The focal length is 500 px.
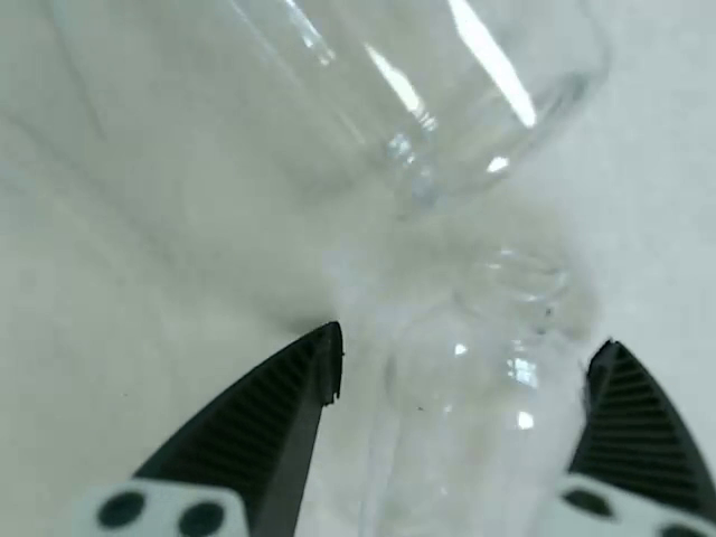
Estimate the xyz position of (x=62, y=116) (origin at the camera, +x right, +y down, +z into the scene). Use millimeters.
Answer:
(-62, -31, 103)

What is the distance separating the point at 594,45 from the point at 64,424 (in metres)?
0.154

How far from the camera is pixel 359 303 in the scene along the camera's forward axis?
0.117 meters

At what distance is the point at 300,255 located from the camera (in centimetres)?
11.3

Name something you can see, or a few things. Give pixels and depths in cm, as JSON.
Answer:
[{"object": "uncapped bottle", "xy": [470, 385], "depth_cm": 12.5}]

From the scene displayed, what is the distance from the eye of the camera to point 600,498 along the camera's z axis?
0.238 feet

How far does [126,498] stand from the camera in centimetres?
7.3

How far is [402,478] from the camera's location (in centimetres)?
13.8

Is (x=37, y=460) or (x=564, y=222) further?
(x=37, y=460)

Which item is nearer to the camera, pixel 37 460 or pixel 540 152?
pixel 540 152

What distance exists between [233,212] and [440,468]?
86mm

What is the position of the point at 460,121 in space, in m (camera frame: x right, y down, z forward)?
(0.019, -0.029, 0.101)

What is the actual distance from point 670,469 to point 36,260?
13.5 cm

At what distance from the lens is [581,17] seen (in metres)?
0.093

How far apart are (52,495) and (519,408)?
0.134m

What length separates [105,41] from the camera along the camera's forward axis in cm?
9.7

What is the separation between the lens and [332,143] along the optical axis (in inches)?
4.06
